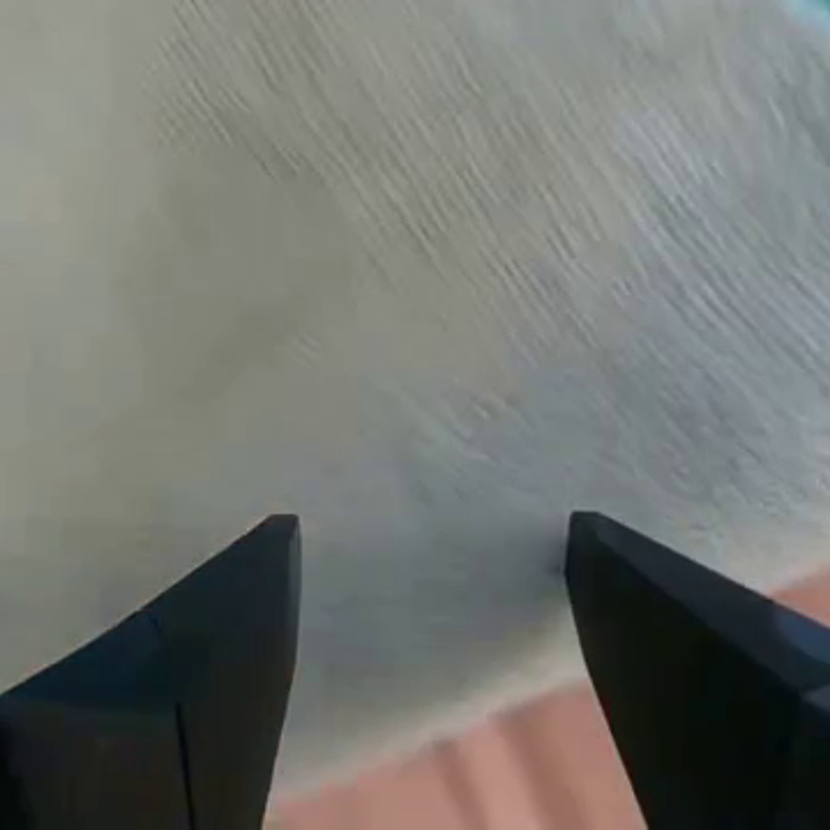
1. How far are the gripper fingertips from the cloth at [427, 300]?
54 mm.
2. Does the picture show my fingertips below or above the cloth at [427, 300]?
Below.
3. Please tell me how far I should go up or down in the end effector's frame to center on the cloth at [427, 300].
26 mm up.
